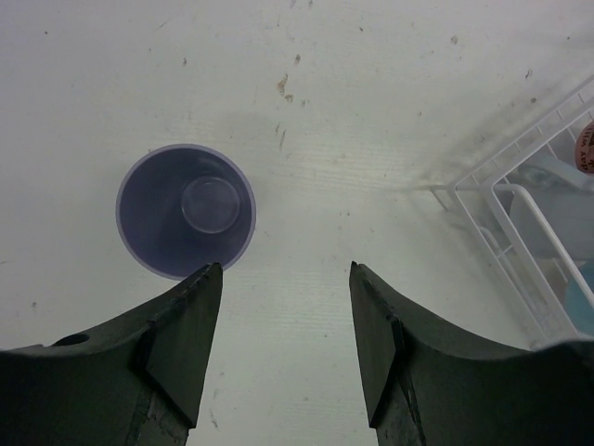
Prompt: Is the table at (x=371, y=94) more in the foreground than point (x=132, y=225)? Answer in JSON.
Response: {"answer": false}

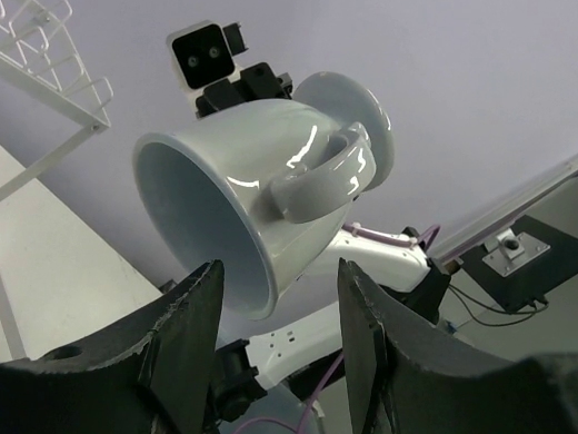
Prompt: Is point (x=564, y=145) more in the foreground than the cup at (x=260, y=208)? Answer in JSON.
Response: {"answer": false}

